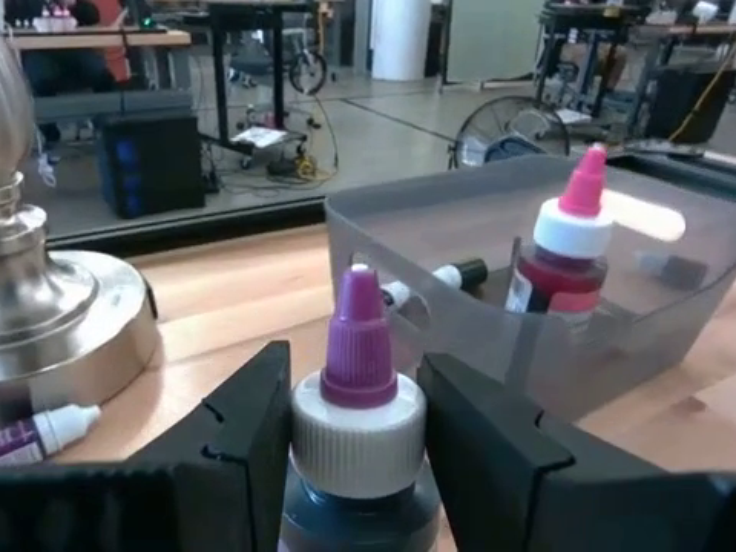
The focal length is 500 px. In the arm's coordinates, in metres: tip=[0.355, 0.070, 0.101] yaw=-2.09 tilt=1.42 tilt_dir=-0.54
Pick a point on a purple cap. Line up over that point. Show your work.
Purple cap: at (358, 341)
Where the gripper would land: below the image
Offset right in the image: about -0.005 m
Offset up in the image: about -0.016 m, after correcting for the viewing angle (in raw pixels, the point is above the landing spot)
Image right, in the arm's axes = (cos(yaw), sin(yaw)) = (cos(-2.09), sin(-2.09)) = (-0.496, -0.868)
Image up, in the arm's axes = (-sin(yaw), cos(yaw)) = (0.868, -0.496)
Move = offset right * image right + offset up * image up = -0.005 * (-0.496, -0.868) + (-0.016) * (0.868, -0.496) = (-0.011, 0.012) m
New position = tip + move = (0.355, 0.070) + (-0.011, 0.012) = (0.344, 0.082) m
Length of the move = sqrt((-0.011)^2 + 0.012^2) = 0.016 m
Lined up already (within 0.02 m)? 0.016 < 0.02, so yes
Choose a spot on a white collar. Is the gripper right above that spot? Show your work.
White collar: at (356, 437)
Where the gripper would land: below the image
Offset right in the image: about -0.004 m
Offset up in the image: about -0.025 m, after correcting for the viewing angle (in raw pixels, the point is above the landing spot)
Image right, in the arm's axes = (cos(yaw), sin(yaw)) = (cos(-2.09), sin(-2.09)) = (-0.496, -0.868)
Image up, in the arm's axes = (-sin(yaw), cos(yaw)) = (0.868, -0.496)
Move = offset right * image right + offset up * image up = -0.004 * (-0.496, -0.868) + (-0.025) * (0.868, -0.496) = (-0.020, 0.016) m
New position = tip + move = (0.355, 0.070) + (-0.020, 0.016) = (0.335, 0.086) m
Length of the move = sqrt((-0.020)^2 + 0.016^2) = 0.026 m
Lined up (within 0.02 m)? 0.026 >= 0.02, so no
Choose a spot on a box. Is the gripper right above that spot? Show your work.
Box: at (620, 292)
Where the gripper would land: below the image
Offset right in the image: about 0.188 m
Offset up in the image: about 0.182 m
Image right, in the arm's axes = (cos(yaw), sin(yaw)) = (cos(-2.09), sin(-2.09)) = (-0.496, -0.868)
Image up, in the arm's axes = (-sin(yaw), cos(yaw)) = (0.868, -0.496)
Move = offset right * image right + offset up * image up = 0.188 * (-0.496, -0.868) + 0.182 * (0.868, -0.496) = (0.065, -0.253) m
New position = tip + move = (0.355, 0.070) + (0.065, -0.253) = (0.420, -0.183) m
Length of the move = sqrt(0.065^2 + (-0.253)^2) = 0.261 m
Lined up (within 0.02 m)? 0.261 >= 0.02, so no
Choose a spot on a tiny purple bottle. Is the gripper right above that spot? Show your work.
Tiny purple bottle: at (37, 437)
Where the gripper would land: below the image
Offset right in the image: about -0.114 m
Offset up in the image: about 0.059 m
Image right, in the arm's axes = (cos(yaw), sin(yaw)) = (cos(-2.09), sin(-2.09)) = (-0.496, -0.868)
Image up, in the arm's axes = (-sin(yaw), cos(yaw)) = (0.868, -0.496)
Move = offset right * image right + offset up * image up = -0.114 * (-0.496, -0.868) + 0.059 * (0.868, -0.496) = (0.108, 0.070) m
New position = tip + move = (0.355, 0.070) + (0.108, 0.070) = (0.463, 0.140) m
Length of the move = sqrt(0.108^2 + 0.070^2) = 0.129 m
Lined up (within 0.02 m)? 0.129 >= 0.02, so no
